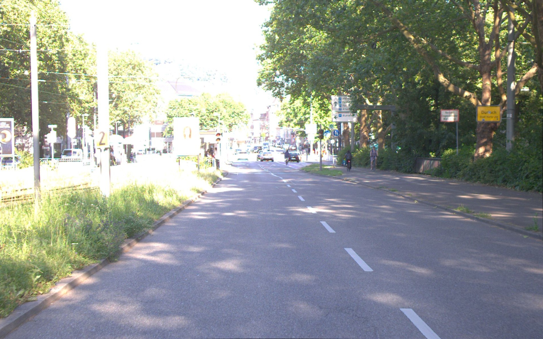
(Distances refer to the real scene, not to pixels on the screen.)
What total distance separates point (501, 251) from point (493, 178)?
85.3 ft

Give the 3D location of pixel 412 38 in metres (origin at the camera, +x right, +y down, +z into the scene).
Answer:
(7.25, -6.42, 49.13)

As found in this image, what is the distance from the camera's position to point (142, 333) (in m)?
8.04

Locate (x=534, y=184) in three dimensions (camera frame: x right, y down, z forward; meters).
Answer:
(8.95, 0.63, 32.72)

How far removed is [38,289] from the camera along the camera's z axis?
374 inches

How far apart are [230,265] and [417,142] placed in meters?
46.8

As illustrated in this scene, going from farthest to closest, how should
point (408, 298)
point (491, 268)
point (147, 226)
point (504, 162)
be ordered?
point (504, 162)
point (147, 226)
point (491, 268)
point (408, 298)

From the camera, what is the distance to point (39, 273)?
31.8 feet

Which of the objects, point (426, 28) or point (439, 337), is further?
point (426, 28)

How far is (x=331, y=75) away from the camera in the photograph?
59800 millimetres

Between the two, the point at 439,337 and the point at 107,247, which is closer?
the point at 439,337

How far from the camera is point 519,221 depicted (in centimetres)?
2034

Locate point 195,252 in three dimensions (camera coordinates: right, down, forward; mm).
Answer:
(-1115, 1291, 14525)

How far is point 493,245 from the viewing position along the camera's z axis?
16.4 metres

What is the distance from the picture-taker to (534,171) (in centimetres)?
3324

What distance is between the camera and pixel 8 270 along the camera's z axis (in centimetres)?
928

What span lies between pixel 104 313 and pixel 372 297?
2.88 meters

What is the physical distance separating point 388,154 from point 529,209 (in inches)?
1953

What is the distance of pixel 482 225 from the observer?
20828mm

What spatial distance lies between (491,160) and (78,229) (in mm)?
29634

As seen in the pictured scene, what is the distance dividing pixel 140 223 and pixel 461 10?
3697 cm

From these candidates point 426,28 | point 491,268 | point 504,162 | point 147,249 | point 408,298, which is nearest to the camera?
point 408,298

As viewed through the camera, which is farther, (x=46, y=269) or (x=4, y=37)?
(x=4, y=37)
